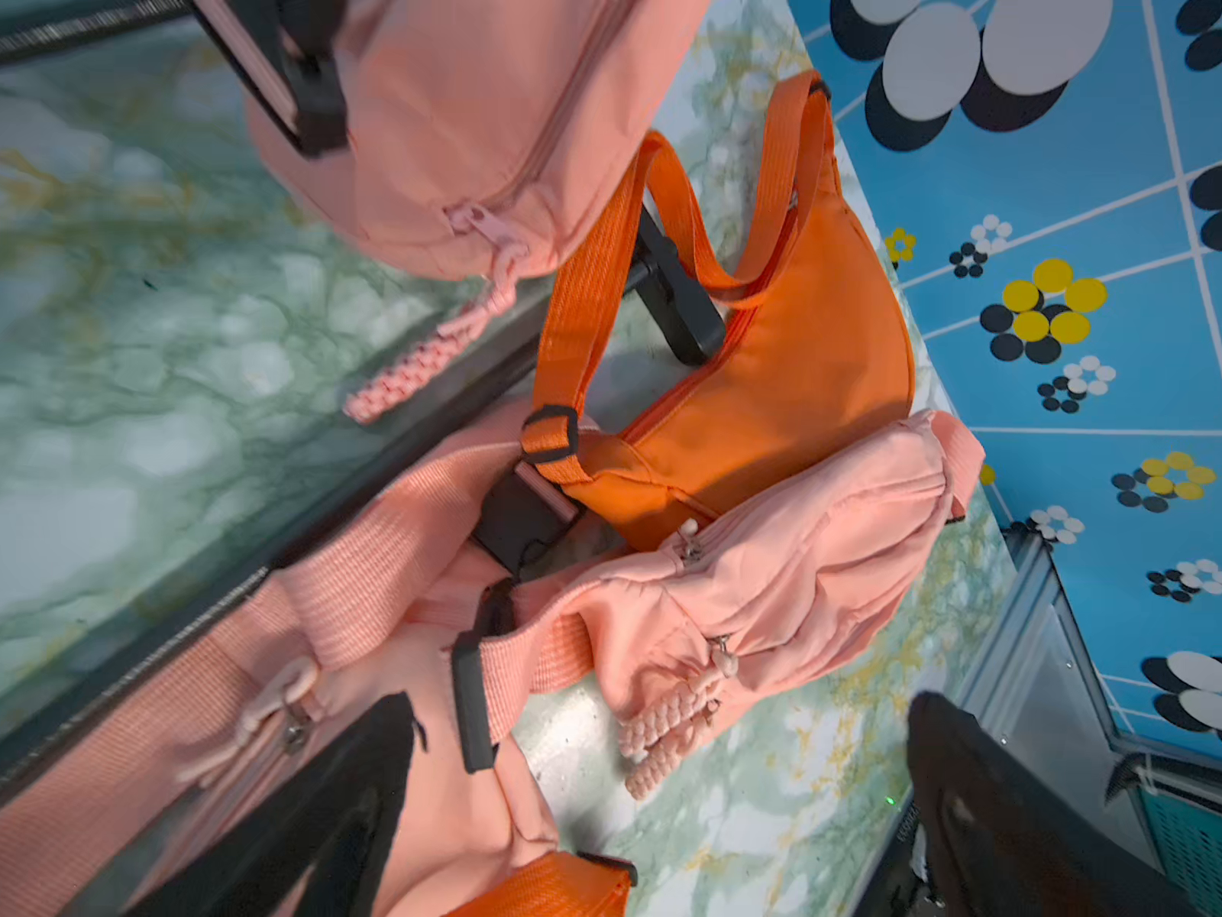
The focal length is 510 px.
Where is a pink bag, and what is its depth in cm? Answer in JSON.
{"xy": [711, 622], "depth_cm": 24.4}
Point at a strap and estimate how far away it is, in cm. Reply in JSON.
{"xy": [797, 125], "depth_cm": 36.5}
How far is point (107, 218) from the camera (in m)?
0.197
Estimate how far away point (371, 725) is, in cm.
9.2
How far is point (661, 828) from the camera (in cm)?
30.1
